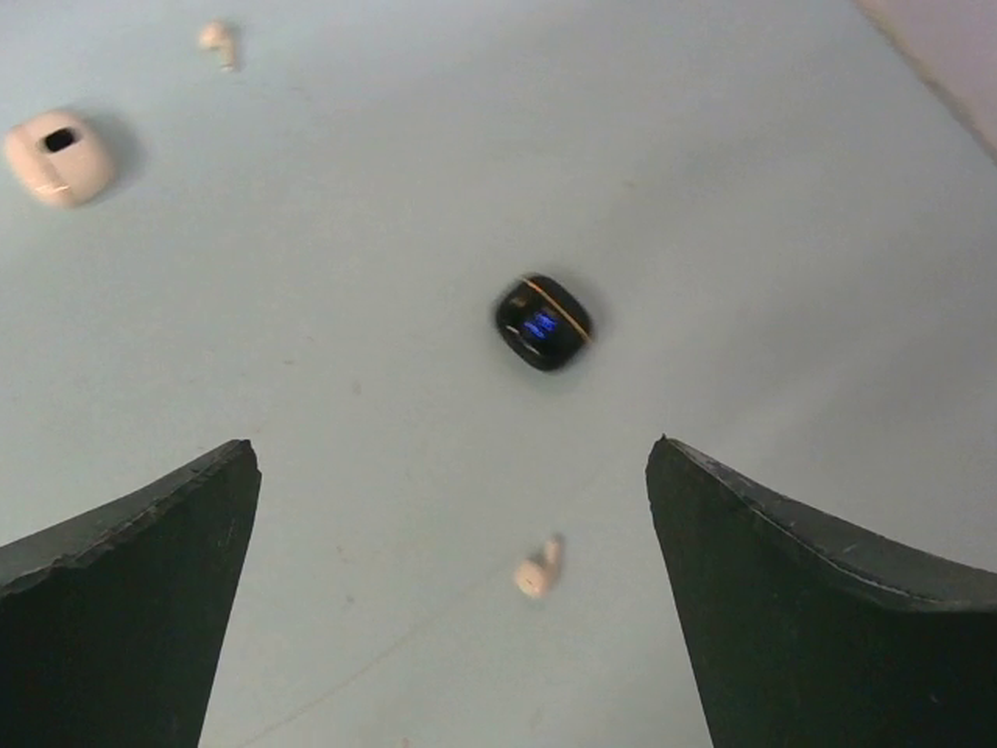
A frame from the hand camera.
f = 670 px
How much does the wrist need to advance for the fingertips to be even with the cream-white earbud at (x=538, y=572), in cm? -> 5.7 centimetres.
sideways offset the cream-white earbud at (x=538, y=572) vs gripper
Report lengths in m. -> Right 0.043 metres.
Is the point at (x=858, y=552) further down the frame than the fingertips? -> Yes.
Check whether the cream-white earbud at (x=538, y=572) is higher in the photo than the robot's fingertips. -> No.
